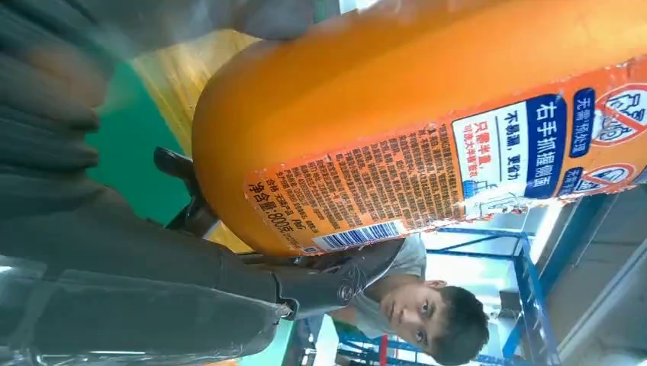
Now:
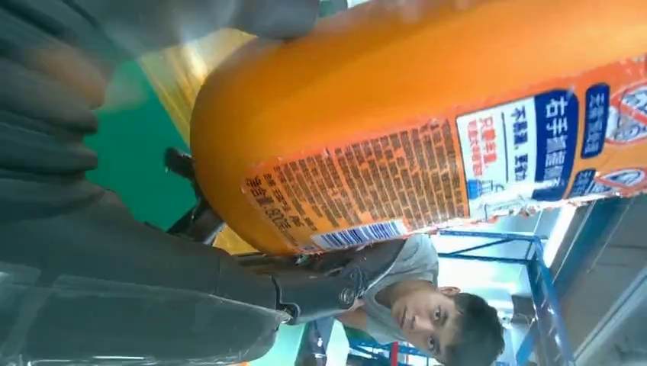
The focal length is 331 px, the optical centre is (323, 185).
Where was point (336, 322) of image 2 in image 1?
[325, 317]
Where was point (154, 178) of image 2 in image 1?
[145, 173]
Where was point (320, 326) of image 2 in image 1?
[310, 322]
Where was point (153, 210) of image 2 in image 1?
[144, 205]
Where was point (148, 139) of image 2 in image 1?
[139, 134]
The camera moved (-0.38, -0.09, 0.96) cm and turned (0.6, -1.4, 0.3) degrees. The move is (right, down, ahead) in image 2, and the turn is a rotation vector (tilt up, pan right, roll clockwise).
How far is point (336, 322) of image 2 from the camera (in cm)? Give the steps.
Same point in image 1: (325, 317)
Lens distortion: small
Without the rotation = (325, 317) rotated by (-0.6, 1.4, -0.3) degrees = (334, 321)
Parallax in x = 334 - 336 = -2 px, too small to triangulate
Estimated depth ~ 106.5 cm
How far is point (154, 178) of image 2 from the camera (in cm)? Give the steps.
Same point in image 1: (145, 173)
Lens distortion: small
Without the rotation = (145, 173) rotated by (-0.6, 1.4, -0.3) degrees = (155, 177)
Parallax in x = 155 - 154 = 1 px, too small to triangulate
Estimated depth ~ 33.9 cm
